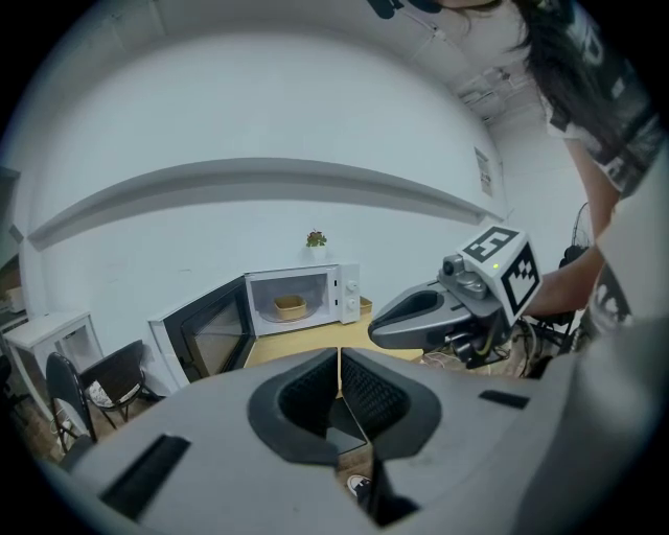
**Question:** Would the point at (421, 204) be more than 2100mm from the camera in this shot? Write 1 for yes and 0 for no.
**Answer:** 0

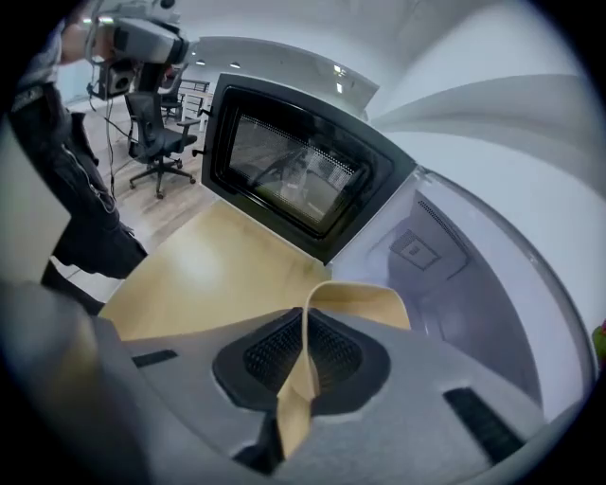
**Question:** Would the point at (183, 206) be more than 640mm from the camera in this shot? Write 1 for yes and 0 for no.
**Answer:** 1

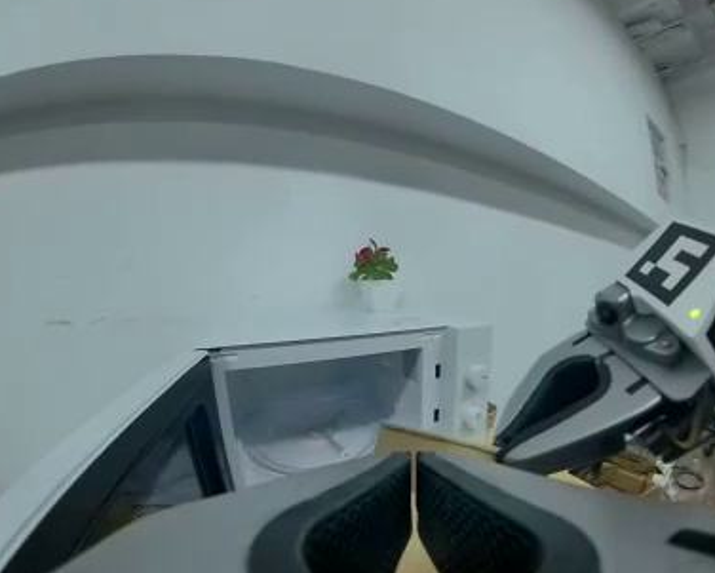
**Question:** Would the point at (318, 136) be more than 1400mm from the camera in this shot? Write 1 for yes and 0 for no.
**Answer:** 0

